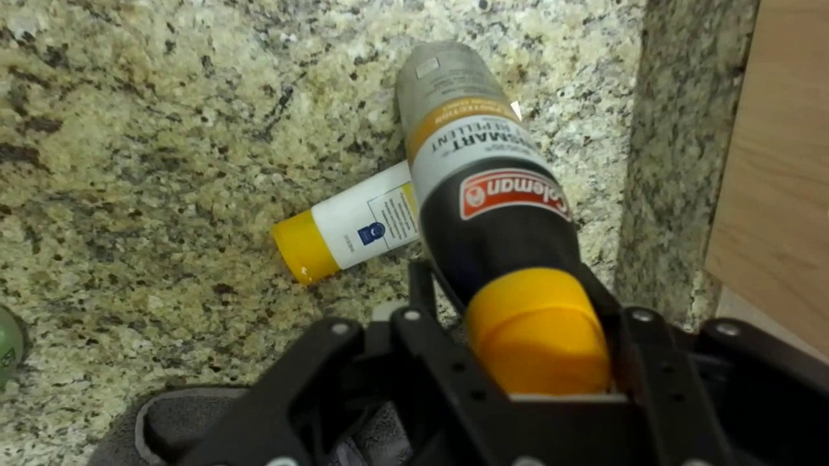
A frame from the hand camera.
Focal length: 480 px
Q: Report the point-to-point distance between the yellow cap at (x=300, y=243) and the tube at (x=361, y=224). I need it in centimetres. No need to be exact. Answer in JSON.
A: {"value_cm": 4}
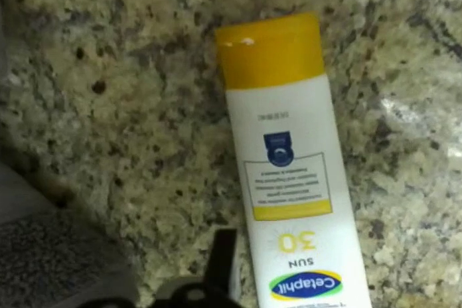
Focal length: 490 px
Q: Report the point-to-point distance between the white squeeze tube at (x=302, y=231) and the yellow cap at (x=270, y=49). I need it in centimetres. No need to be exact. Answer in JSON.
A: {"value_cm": 8}
